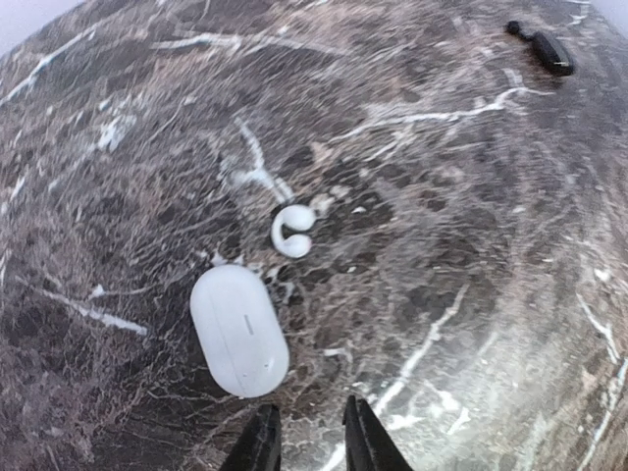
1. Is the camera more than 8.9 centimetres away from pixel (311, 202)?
yep
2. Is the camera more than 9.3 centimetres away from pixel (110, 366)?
yep
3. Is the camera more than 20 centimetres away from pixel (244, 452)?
nope
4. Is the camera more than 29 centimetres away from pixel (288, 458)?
nope
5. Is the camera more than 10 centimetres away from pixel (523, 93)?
yep
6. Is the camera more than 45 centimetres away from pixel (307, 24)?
nope
